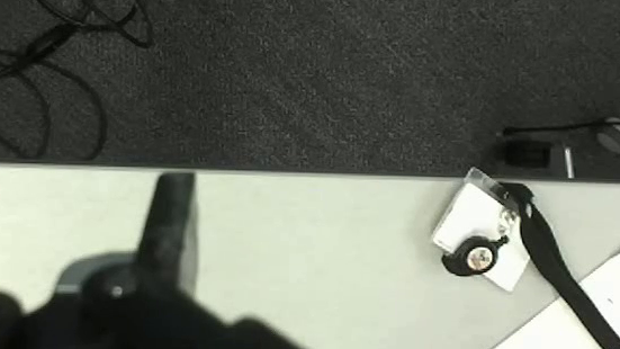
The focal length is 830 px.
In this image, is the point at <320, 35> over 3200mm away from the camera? no
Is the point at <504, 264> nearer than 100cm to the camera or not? yes
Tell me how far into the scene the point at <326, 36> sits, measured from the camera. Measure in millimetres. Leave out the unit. 1420
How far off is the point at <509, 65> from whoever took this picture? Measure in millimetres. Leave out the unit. 1478
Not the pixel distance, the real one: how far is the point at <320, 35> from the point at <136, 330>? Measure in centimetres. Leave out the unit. 134
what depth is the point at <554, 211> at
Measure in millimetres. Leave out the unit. 690
